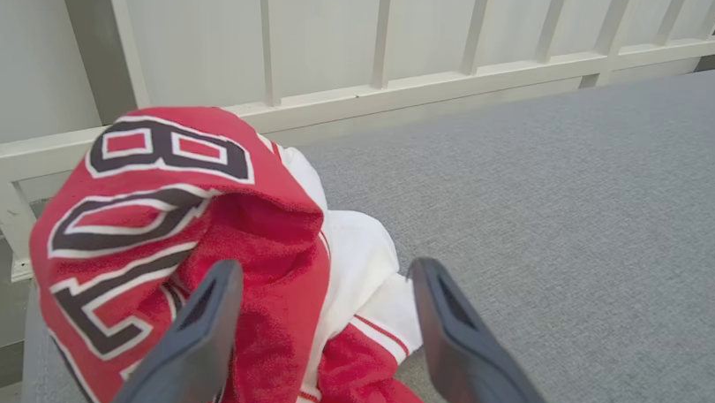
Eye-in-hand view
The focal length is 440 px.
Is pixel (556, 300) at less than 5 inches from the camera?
no
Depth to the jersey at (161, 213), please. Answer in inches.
Maybe 4.0 inches.
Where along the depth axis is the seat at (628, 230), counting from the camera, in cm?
It's about 25.2 centimetres away.
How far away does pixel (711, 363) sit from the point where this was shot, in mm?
I'd estimate 188 millimetres.
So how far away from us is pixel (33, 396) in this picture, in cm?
The camera is 16.7 centimetres from pixel (33, 396).
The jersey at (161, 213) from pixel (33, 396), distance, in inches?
5.5 inches
